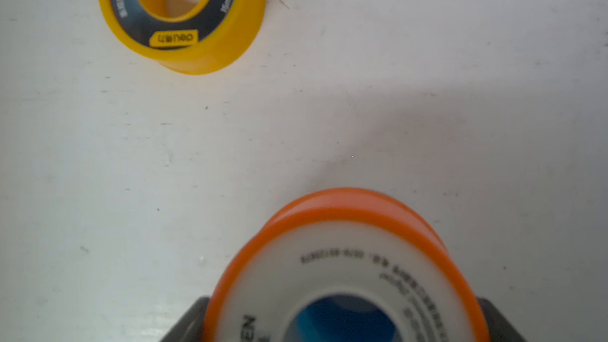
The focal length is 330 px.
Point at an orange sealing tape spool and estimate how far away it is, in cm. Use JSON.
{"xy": [347, 258], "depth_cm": 7.0}
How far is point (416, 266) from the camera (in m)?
0.070
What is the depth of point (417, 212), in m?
0.125
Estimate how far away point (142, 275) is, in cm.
13.0
